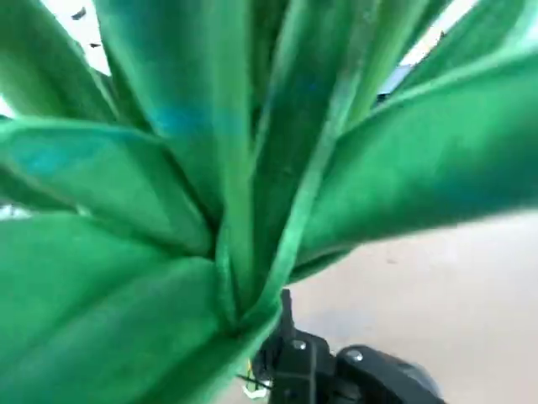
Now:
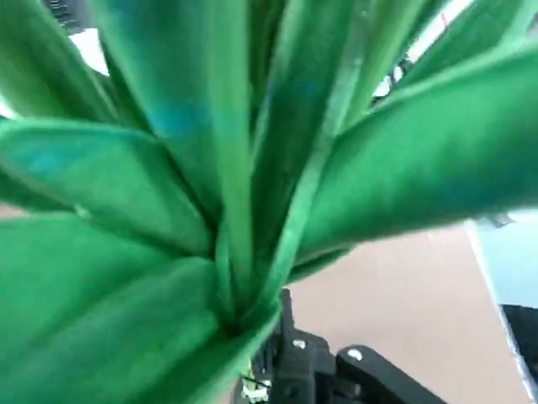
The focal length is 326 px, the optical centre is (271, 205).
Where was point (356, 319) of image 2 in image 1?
[441, 319]
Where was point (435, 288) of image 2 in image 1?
[515, 286]
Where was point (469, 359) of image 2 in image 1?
out of view
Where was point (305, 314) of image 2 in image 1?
[391, 316]
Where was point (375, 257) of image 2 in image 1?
[452, 258]
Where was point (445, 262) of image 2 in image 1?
[521, 260]
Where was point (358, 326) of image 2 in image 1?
[443, 326]
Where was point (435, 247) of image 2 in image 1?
[509, 246]
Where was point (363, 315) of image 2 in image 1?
[447, 315]
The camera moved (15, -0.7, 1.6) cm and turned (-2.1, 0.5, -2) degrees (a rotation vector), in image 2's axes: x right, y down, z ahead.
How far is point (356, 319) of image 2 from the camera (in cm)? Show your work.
Match in image 1: (441, 319)
Lens distortion: small
Without the rotation = (441, 319) rotated by (2.1, -0.5, 2) degrees = (432, 311)
Disparity in x = 432 - 356 = 76 px
Pixels from centre = 432 - 271 = 161 px
Depth = (focal length * move right - pixels from centre * move ahead) / disparity = (326 * 15 - 161 * 1.6) / 76 = (4890 - 257.6) / 76 = 4632.4 / 76 = 61.0 cm
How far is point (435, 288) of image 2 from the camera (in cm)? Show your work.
Match in image 1: (515, 286)
Lens distortion: small
Without the rotation = (515, 286) rotated by (2.1, -0.5, 2) degrees = (506, 281)
Disparity in x = 506 - 435 = 71 px
Pixels from centre = 506 - 271 = 235 px
Depth = (focal length * move right - pixels from centre * move ahead) / disparity = (326 * 15 - 235 * 1.6) / 71 = (4890 - 376) / 71 = 4514 / 71 = 63.6 cm
